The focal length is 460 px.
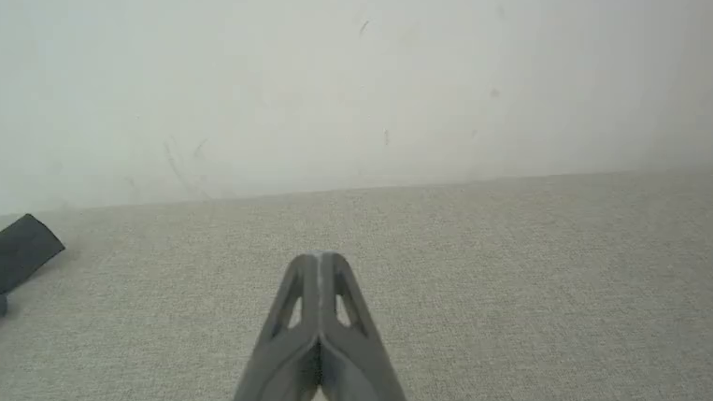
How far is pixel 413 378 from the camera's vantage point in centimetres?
24.8

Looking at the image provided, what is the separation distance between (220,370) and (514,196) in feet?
0.944

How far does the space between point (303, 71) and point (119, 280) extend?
294mm

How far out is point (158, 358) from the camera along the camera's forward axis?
263 millimetres

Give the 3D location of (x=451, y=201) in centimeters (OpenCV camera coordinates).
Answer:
(8.4, 0.1, 41.4)

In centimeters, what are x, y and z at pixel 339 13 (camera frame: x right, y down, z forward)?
(-1.8, -19.3, 47.8)

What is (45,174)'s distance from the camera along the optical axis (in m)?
0.549

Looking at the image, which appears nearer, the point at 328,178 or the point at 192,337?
the point at 192,337

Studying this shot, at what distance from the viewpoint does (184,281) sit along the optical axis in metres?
0.321

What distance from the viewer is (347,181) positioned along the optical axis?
23.38 inches

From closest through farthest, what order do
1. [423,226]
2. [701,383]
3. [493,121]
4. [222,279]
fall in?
[701,383] → [222,279] → [423,226] → [493,121]

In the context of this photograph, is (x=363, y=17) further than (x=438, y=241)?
Yes

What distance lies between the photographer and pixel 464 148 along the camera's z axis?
1.913ft

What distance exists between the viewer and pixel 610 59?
535 mm

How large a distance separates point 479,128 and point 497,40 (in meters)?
0.105

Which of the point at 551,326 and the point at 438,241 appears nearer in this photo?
the point at 551,326

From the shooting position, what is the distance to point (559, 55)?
0.526 metres

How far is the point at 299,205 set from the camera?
0.418 meters

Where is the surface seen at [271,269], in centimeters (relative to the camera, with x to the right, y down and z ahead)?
(-6.1, 5.0, 32.9)

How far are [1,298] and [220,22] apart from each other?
32.1 centimetres

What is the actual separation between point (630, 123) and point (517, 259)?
0.365 meters

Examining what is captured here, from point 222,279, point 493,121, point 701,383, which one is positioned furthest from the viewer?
point 493,121

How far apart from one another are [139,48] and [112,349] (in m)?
0.336
